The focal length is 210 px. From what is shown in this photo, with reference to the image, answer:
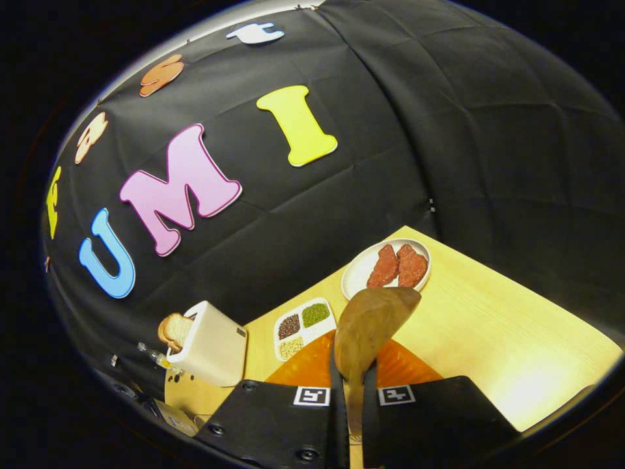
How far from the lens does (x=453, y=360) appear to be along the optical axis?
18.7 cm

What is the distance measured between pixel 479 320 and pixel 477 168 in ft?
1.852

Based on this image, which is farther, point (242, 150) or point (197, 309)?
point (242, 150)

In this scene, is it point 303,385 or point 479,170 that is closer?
point 303,385

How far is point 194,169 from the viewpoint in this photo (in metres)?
0.508

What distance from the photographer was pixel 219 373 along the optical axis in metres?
0.326

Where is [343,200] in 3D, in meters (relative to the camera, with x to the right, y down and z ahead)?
(0.098, -0.126, 0.669)

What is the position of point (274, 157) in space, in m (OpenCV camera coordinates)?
(-0.120, -0.253, 0.577)

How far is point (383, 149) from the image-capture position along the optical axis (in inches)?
25.80

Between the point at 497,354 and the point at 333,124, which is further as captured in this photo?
the point at 333,124

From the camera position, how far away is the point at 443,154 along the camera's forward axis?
57.5 cm

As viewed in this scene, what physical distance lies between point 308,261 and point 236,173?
382mm

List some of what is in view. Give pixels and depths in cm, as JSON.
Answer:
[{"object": "wooden spoon", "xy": [370, 322], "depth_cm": 9.1}, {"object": "toaster", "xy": [206, 345], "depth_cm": 35.6}]

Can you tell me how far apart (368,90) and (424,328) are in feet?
2.743

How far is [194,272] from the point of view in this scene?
1.895 feet

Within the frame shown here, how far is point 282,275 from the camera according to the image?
0.664 m

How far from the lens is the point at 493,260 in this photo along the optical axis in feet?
1.981

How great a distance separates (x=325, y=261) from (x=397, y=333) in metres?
0.429
